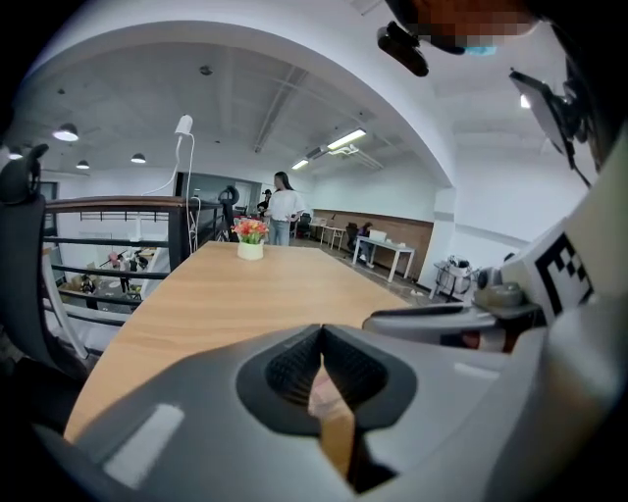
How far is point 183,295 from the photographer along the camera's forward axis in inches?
11.50

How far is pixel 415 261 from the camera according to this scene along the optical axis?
288.5 centimetres

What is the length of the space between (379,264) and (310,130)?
12.873 feet

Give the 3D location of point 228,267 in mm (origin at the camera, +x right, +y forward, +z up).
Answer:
(-349, 521, -64)

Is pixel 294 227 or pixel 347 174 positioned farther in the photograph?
pixel 294 227

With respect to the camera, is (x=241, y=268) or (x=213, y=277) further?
(x=241, y=268)

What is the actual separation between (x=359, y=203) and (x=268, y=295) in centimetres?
424.9

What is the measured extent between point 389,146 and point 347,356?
417.8 cm

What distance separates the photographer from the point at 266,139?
3.59 meters

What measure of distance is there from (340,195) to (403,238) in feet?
8.37

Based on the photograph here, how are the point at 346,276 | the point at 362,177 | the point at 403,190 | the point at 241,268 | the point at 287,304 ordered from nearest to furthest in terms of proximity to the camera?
the point at 287,304 < the point at 241,268 < the point at 346,276 < the point at 403,190 < the point at 362,177

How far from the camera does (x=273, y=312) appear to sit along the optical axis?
33.2cm

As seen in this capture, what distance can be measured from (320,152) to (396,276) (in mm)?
3529

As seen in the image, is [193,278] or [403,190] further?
[403,190]

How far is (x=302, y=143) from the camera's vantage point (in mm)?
3899

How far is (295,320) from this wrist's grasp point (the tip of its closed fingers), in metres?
0.24

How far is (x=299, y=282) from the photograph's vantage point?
1.685ft

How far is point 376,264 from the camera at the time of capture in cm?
375.5

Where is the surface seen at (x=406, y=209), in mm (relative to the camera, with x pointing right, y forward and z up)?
(2026, 3026, 950)

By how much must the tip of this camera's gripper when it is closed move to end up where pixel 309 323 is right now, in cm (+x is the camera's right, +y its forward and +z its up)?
(-2.7, 20.7, -11.2)

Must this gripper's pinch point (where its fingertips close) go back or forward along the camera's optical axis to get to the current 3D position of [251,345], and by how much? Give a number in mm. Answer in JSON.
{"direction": "back", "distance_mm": 42}

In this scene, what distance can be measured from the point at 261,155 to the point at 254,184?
1099 mm

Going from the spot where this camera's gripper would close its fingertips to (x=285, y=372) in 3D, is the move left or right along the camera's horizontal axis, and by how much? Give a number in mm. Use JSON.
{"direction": "left", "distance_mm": 25}

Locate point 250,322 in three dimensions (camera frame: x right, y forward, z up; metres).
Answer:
(-0.143, 0.281, -0.152)

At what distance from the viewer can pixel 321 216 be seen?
561.5 cm

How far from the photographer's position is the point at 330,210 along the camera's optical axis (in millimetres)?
5220

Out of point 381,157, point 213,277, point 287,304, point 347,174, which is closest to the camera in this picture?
point 287,304
